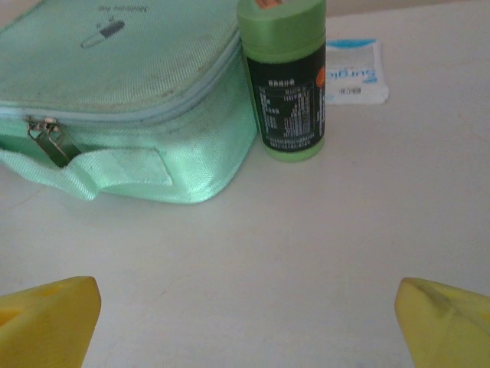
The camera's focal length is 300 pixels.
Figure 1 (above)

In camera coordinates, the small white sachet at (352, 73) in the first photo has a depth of twenty-eight centimetres.
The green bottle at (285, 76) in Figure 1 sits seventeen centimetres from the camera.
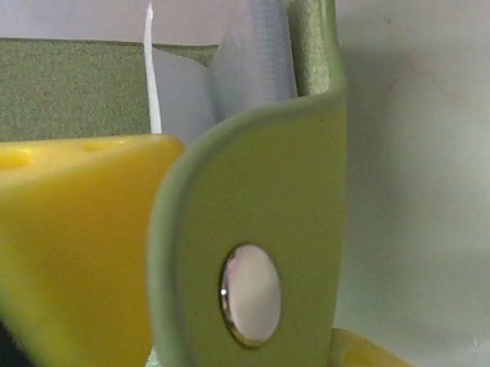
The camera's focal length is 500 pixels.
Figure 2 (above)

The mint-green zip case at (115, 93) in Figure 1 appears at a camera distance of seventeen centimetres.
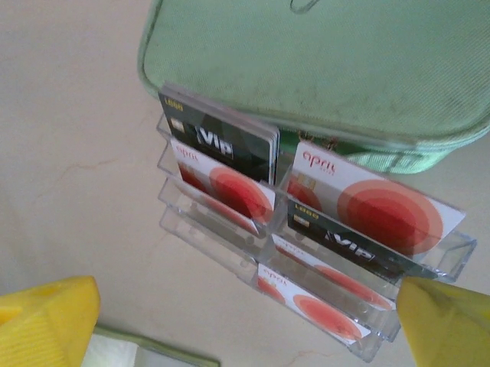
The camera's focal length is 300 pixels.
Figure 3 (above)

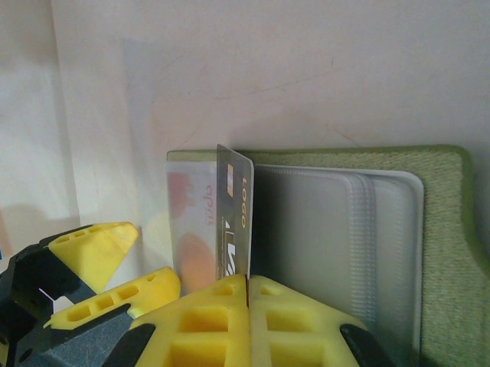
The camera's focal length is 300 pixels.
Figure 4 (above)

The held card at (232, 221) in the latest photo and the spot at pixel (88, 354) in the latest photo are nine centimetres apart.
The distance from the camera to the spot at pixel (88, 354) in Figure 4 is thirteen centimetres.
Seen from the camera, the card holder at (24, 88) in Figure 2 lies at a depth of twelve centimetres.
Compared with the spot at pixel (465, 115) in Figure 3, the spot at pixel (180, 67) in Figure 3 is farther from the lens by six centimetres.
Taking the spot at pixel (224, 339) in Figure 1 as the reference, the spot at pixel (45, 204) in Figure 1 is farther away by nine centimetres.
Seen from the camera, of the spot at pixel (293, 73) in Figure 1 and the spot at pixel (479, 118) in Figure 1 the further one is the spot at pixel (479, 118) in Figure 1.
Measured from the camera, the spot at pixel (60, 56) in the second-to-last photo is forty centimetres away.
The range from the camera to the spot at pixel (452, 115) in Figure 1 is twenty-three centimetres.
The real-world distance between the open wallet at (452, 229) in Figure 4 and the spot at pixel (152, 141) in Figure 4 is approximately nineteen centimetres.
